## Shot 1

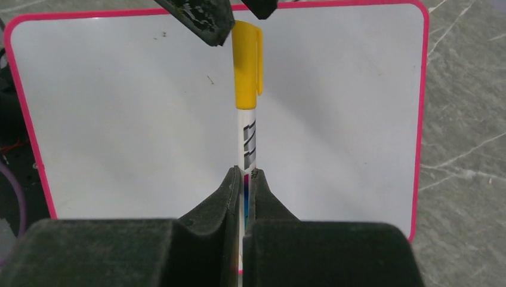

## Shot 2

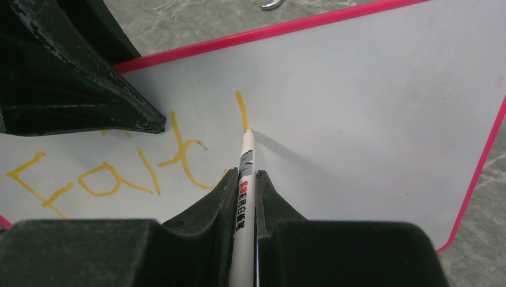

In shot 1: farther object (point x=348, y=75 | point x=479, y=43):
Point x=479, y=43.
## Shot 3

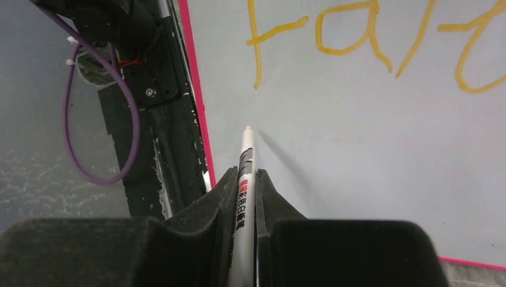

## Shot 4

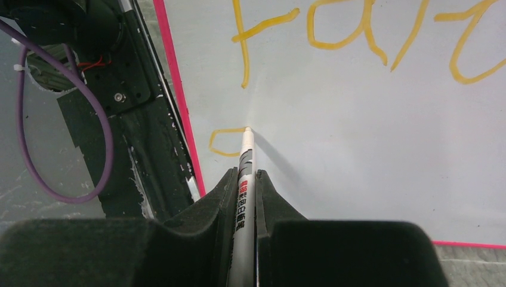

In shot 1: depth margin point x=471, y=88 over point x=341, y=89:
13.9 cm.
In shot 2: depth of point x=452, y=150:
21.7 cm.
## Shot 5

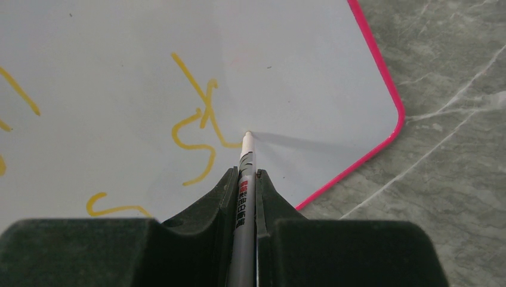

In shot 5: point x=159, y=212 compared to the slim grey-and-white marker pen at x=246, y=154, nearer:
The slim grey-and-white marker pen at x=246, y=154.
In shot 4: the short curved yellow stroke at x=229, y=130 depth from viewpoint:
18.2 cm.
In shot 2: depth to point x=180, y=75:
16.1 cm.
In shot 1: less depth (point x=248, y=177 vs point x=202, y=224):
Point x=202, y=224.
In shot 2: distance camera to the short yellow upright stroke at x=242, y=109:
17.9 cm.
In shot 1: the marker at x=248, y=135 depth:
13.5 cm.
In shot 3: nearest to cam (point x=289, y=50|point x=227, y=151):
Point x=289, y=50.
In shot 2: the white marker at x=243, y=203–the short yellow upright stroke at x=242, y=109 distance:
8.1 cm.
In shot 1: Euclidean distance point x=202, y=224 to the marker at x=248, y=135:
6.8 cm.
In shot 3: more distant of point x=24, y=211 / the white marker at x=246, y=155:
Point x=24, y=211.
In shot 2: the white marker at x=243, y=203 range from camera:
11.5 cm.
